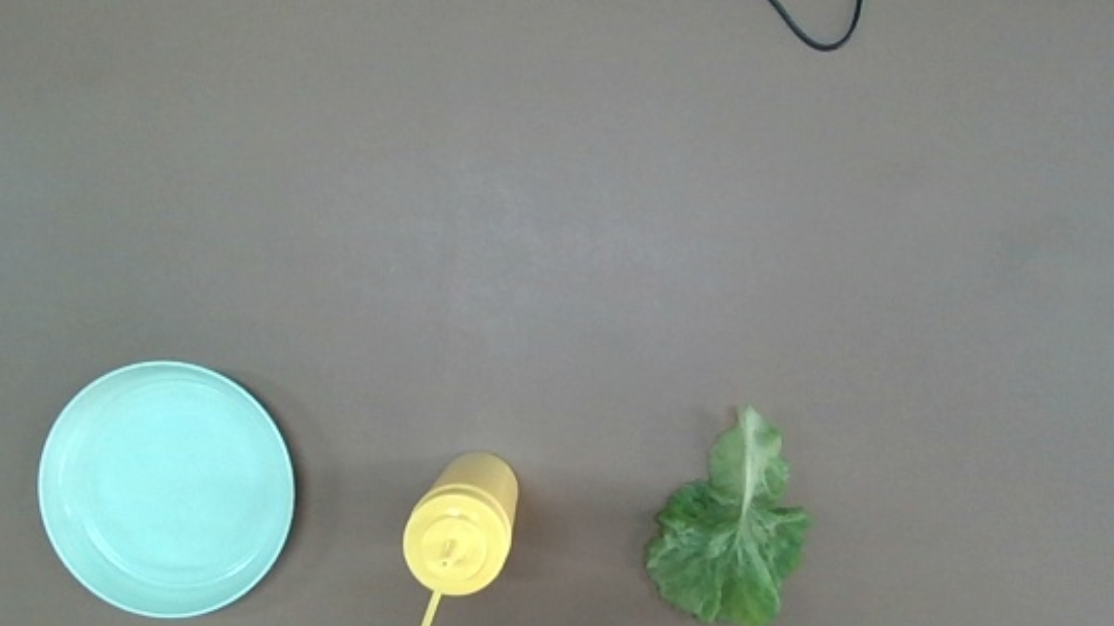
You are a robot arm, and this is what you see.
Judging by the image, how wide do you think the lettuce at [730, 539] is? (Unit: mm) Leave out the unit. 106
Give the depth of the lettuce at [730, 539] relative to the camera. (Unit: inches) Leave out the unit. 24.2
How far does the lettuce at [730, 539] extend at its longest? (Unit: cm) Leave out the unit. 15.8
